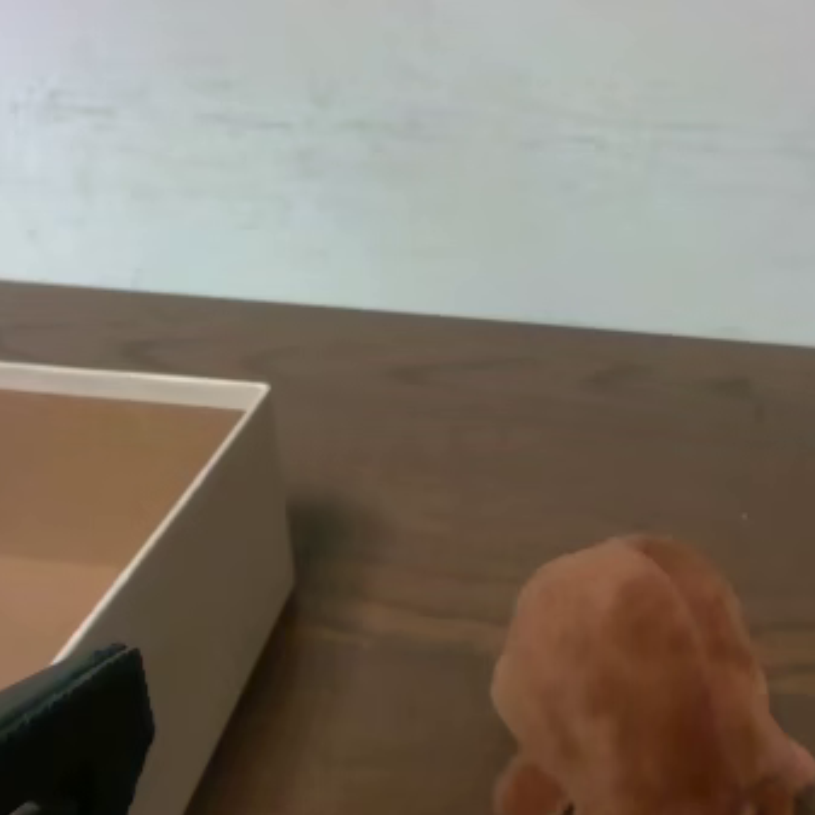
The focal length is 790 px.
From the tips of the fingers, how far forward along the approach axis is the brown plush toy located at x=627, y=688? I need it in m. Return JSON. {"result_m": 0.099}
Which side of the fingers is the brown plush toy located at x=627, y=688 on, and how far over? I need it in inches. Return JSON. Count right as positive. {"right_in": 1.3}
